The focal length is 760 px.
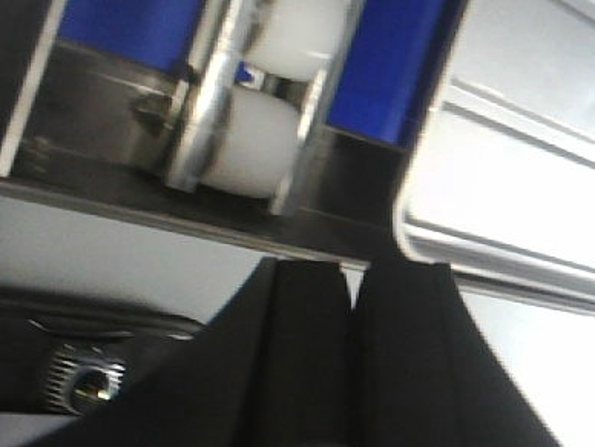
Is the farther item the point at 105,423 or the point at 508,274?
the point at 508,274

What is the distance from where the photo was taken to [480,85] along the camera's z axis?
237 mm

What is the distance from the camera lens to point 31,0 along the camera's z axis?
188 mm

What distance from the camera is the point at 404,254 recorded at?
0.755 feet

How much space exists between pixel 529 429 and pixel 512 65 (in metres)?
0.188

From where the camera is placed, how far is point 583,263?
28.1 centimetres

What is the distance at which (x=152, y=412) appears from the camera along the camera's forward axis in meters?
0.075

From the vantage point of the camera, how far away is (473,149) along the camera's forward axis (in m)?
0.240

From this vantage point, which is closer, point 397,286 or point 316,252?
point 397,286

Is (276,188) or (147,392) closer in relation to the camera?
(147,392)

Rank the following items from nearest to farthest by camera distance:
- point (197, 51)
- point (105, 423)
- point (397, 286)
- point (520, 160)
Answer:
point (105, 423) → point (397, 286) → point (197, 51) → point (520, 160)

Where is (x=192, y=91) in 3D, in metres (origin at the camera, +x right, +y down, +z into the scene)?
(-0.029, -0.037, 0.210)

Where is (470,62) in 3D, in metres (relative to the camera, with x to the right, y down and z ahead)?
(0.054, -0.051, 0.232)

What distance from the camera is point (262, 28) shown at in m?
0.207

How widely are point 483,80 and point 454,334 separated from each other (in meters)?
0.161

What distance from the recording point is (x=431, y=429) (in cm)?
7.5

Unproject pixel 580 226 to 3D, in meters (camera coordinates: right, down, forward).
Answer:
(0.104, 0.001, 0.275)

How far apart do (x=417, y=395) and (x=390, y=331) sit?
0.51 inches

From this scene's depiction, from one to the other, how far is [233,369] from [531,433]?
1.23 inches

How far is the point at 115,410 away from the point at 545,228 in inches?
8.52

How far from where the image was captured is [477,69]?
0.771ft

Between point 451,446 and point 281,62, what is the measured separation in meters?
0.157

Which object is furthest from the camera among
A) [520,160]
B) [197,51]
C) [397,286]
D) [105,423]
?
[520,160]
